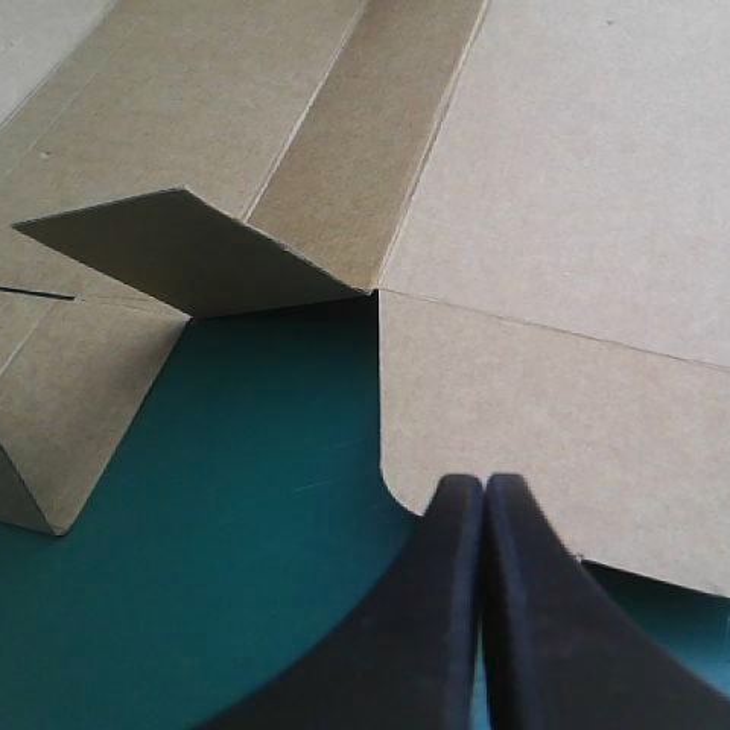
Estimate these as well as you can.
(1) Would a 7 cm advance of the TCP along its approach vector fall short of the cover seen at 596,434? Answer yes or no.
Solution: Yes.
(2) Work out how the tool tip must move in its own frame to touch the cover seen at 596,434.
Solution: Right by 4.4 cm / down by 6.1 cm / forward by 14.3 cm.
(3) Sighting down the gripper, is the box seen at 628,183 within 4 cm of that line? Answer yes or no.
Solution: No.
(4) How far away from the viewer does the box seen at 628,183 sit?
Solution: About 36.1 cm.
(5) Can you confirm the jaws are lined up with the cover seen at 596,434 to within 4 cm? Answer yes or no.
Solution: No.
